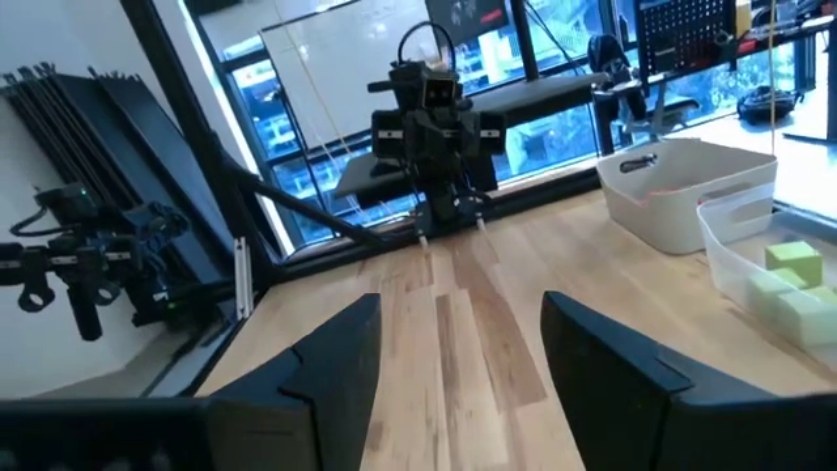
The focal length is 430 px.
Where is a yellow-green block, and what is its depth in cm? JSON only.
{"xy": [806, 325], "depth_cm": 30.6}
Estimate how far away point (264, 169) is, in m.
3.66
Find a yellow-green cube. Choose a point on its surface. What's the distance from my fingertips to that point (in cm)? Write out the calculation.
Where the fingertips would meet: pixel (468, 307), depth ≈ 10.9 cm
Yellow-green cube: pixel (772, 283), depth ≈ 32.2 cm
Forward = object depth - fingertip depth = 32.2 - 10.9 = 21.3 cm
Right of the fingertips ≈ 25.5 cm
Down from the fingertips ≈ 1.8 cm
Straight-line distance = √(forward² + right² + down²) = √(21.3² + 25.5² + 1.8²) = 33.3 cm
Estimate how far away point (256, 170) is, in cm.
363.2
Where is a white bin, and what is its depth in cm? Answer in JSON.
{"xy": [696, 170], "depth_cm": 59.9}
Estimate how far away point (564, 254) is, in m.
0.57
